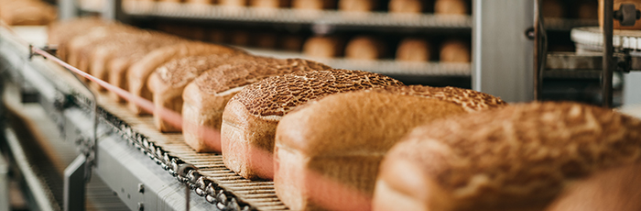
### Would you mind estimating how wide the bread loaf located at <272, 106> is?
12.1 cm

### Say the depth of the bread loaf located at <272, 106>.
109.1 cm

